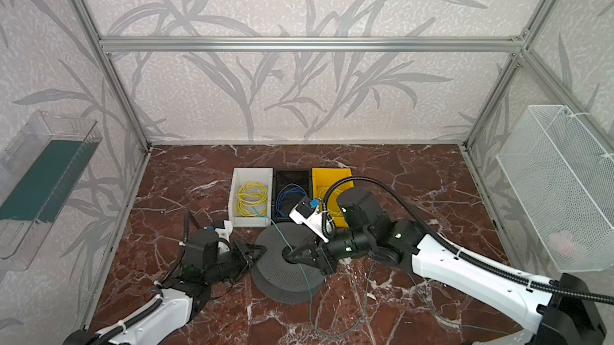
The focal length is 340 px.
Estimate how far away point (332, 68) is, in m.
1.053
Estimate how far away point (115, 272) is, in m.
0.931
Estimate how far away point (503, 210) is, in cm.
110.7
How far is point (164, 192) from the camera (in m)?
1.104
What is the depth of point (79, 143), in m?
0.723
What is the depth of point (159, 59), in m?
1.020
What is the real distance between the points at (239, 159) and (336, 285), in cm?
54.2
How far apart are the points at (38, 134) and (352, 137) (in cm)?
94.1
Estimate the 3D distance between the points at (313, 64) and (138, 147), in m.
0.701
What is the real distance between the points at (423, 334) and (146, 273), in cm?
73.2
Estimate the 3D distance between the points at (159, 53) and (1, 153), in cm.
49.6
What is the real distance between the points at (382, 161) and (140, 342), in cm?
92.9
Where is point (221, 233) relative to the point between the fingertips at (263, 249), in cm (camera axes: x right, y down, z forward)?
-9.8, -4.9, -4.1
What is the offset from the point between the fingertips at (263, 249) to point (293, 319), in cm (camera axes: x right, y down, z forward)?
7.5, 17.1, -1.5
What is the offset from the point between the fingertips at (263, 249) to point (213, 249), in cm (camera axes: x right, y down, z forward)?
-8.8, -3.7, -16.7
